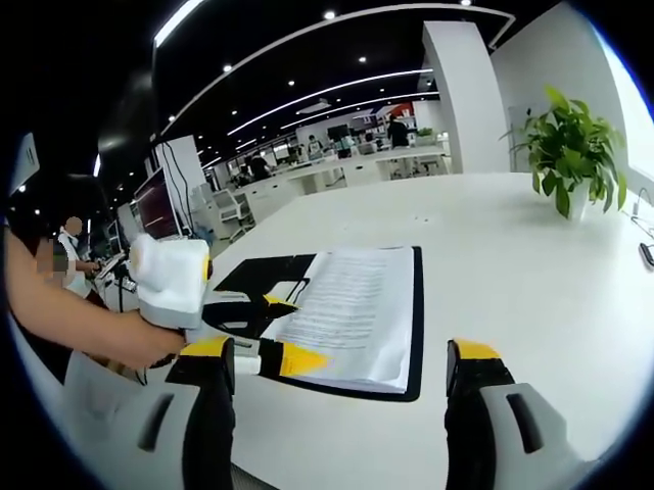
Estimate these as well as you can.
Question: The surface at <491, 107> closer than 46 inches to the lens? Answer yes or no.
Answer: no

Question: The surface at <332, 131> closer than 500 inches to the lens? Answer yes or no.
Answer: yes

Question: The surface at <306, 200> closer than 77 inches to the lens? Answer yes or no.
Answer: yes

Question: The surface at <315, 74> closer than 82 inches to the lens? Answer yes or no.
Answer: no

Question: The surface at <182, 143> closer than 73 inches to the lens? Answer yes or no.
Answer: no

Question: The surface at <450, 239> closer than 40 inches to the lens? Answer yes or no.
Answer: yes

